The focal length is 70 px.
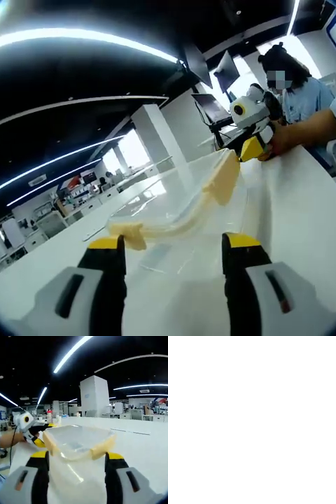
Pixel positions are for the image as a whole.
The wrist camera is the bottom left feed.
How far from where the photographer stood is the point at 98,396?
10.224 ft

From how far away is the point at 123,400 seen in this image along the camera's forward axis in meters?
5.362

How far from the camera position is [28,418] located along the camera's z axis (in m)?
0.229

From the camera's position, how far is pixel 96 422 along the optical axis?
832mm

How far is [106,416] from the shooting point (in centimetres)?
309.8

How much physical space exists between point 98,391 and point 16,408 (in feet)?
20.215

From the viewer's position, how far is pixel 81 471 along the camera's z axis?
140 millimetres

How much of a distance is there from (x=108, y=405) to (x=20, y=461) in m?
3.903

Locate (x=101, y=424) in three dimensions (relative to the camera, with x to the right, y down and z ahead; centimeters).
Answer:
(16.6, 4.4, 67.7)

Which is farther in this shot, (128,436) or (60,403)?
(60,403)

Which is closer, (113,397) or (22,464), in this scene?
(22,464)

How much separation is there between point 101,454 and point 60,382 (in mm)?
4384

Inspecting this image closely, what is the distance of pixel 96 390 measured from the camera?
3.055m

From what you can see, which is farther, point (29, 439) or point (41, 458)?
point (29, 439)

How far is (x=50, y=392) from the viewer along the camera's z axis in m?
4.702

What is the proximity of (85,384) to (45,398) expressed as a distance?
12.003ft

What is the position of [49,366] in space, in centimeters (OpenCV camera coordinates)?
(-132.4, -217.2, 210.8)

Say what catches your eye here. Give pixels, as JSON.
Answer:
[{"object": "box", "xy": [78, 437]}, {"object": "thin flat strip", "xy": [141, 433]}]
